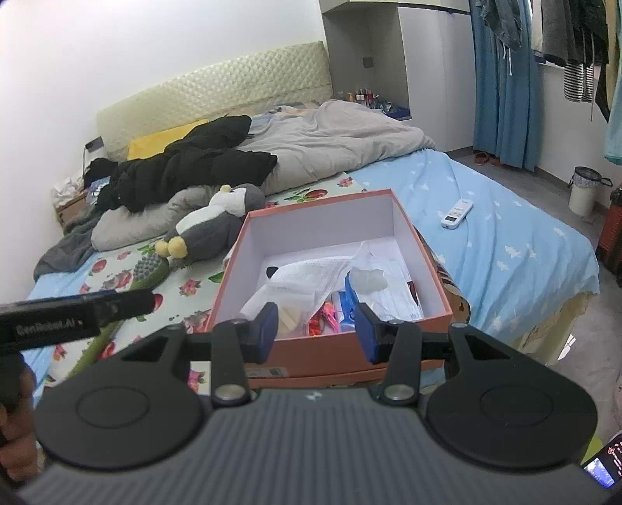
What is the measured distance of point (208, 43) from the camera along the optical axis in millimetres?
1670

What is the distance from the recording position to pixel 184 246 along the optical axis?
1.954 ft

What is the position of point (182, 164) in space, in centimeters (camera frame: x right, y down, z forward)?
(-43.5, -24.9, 85.1)

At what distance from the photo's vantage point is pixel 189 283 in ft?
2.065

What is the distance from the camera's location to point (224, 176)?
2.685 ft

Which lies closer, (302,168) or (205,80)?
(302,168)

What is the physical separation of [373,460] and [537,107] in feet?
8.004

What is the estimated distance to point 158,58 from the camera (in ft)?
5.261

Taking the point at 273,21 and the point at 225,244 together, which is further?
the point at 273,21

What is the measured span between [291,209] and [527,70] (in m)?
2.105

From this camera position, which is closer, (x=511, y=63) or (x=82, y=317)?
(x=82, y=317)

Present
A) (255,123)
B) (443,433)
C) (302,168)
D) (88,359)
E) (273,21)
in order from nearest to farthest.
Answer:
(443,433) → (88,359) → (302,168) → (255,123) → (273,21)

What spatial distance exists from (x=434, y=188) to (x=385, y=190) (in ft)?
0.945

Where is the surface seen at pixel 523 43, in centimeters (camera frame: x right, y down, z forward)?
(144.9, -137.7, 125.1)

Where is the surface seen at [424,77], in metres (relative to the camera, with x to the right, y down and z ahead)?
(0.797, -1.195, 1.769)

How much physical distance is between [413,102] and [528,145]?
1010 mm

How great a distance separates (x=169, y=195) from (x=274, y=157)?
38.7cm

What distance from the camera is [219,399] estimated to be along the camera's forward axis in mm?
53

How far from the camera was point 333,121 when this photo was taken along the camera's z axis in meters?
1.291

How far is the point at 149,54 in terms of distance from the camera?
1557mm

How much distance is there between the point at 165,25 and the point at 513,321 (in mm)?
2525

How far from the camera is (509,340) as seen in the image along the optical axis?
0.436 m

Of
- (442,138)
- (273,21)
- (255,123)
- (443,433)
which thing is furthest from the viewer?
(442,138)
